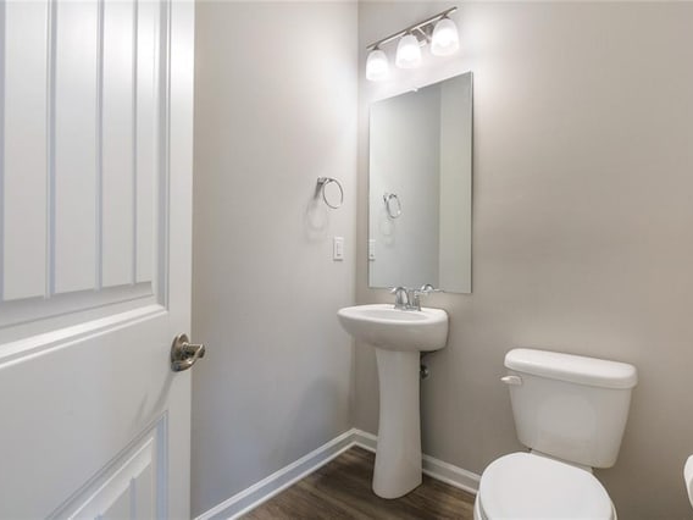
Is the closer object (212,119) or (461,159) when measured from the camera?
(212,119)

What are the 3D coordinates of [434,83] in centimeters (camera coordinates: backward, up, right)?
(-174, 90, 46)

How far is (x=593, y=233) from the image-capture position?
1.29m

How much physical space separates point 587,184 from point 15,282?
5.31ft

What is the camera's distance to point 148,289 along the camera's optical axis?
2.04ft

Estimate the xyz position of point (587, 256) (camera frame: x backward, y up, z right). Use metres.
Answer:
(-1.30, 0.01, 0.94)

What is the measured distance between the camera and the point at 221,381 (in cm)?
138

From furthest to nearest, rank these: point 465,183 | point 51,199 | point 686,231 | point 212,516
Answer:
1. point 465,183
2. point 212,516
3. point 686,231
4. point 51,199

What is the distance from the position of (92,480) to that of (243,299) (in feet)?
3.30

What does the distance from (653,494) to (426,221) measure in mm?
1374

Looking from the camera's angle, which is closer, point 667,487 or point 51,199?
point 51,199

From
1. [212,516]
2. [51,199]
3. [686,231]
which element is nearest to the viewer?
[51,199]

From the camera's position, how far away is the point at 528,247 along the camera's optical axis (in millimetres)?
1440

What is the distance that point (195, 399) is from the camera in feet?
4.22

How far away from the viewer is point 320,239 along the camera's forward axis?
1820 millimetres

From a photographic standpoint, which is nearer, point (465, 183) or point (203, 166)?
point (203, 166)

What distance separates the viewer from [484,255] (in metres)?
1.56

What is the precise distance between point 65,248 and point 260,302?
3.68 ft

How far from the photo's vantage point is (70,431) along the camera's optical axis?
1.40 ft

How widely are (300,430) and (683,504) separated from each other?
1.49 meters

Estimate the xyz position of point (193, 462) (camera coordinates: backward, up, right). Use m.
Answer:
(-1.27, -0.74, -0.56)

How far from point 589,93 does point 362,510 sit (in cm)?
194

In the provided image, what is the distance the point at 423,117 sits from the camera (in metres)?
1.79
